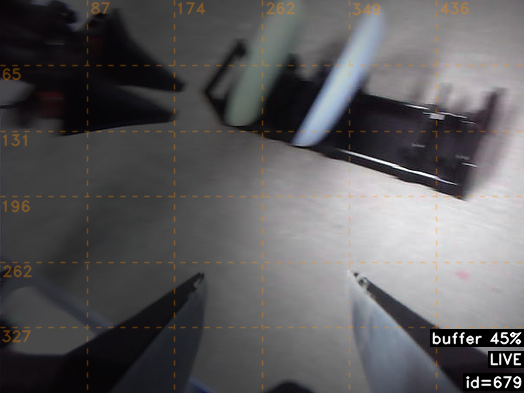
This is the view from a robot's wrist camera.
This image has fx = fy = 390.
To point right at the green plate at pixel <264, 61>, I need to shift 22 millimetres to the left and 66 millimetres up.
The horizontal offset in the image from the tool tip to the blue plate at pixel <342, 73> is 64 millimetres to the right.
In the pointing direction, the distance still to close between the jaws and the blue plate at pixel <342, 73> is 329 millimetres.
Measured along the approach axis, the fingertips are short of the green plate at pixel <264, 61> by 387 millimetres.
